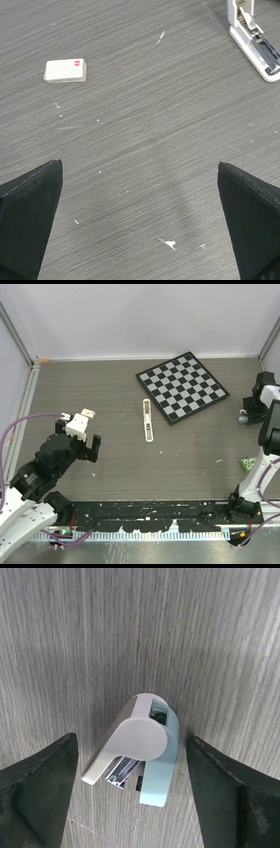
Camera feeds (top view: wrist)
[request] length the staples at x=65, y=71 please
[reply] Roughly 6.1 centimeters
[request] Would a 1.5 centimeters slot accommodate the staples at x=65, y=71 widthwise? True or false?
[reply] False
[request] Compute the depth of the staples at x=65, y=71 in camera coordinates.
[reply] Roughly 38.0 centimeters
